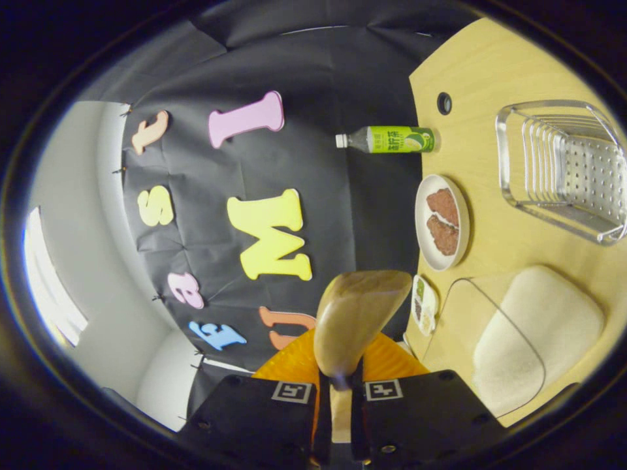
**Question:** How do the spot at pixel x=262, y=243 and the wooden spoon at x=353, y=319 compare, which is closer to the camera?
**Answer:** wooden spoon at x=353, y=319

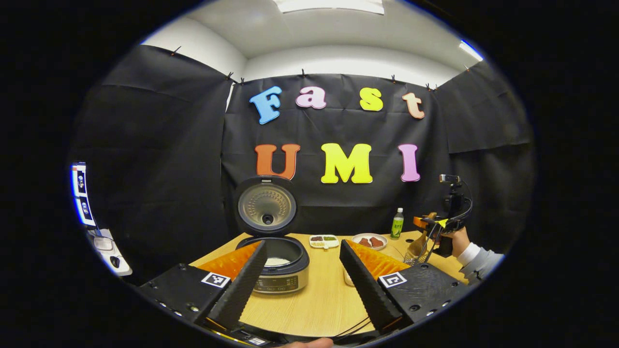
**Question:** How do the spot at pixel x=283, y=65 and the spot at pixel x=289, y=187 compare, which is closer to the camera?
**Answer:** spot at pixel x=289, y=187

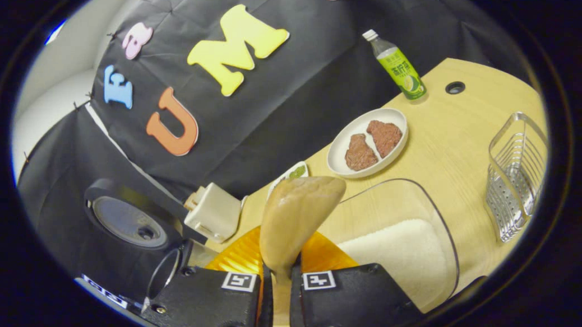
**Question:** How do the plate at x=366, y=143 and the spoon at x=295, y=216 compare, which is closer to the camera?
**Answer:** spoon

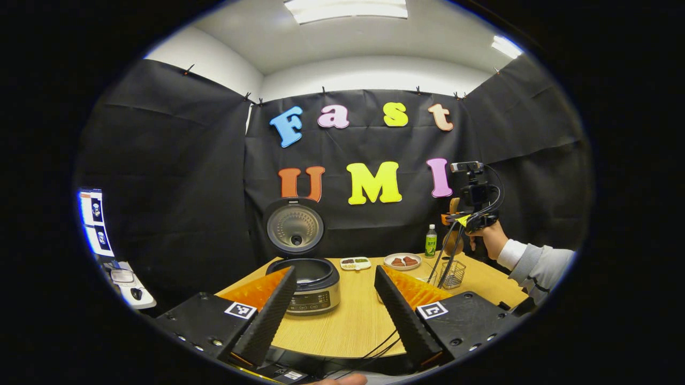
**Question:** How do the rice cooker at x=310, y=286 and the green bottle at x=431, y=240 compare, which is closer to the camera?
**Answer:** rice cooker

